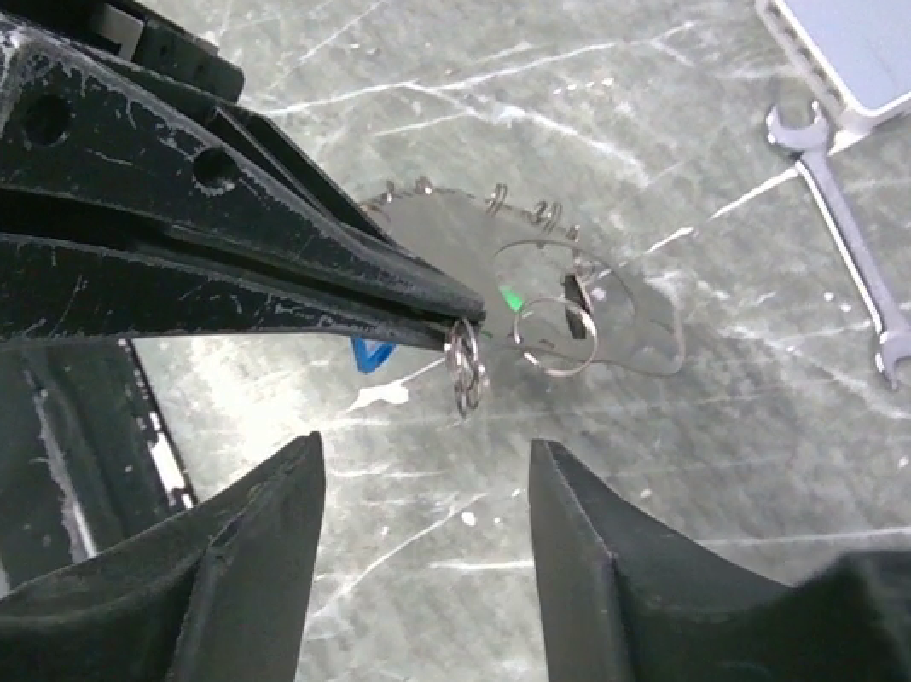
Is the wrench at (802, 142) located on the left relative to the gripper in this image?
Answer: No
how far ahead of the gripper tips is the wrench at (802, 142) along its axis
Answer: About 0.275 metres
